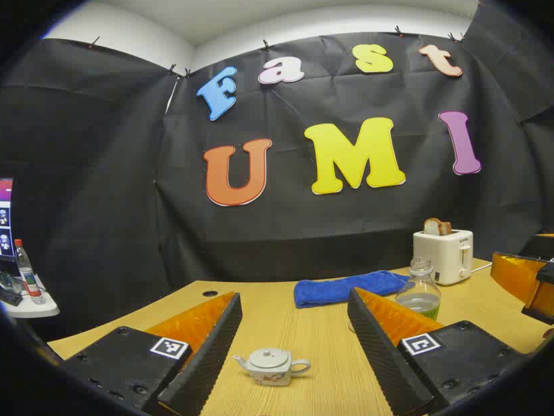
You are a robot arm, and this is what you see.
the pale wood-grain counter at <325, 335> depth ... 34.2 centimeters
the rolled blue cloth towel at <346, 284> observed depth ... 55.8 centimeters
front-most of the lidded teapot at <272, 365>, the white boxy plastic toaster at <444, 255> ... the lidded teapot
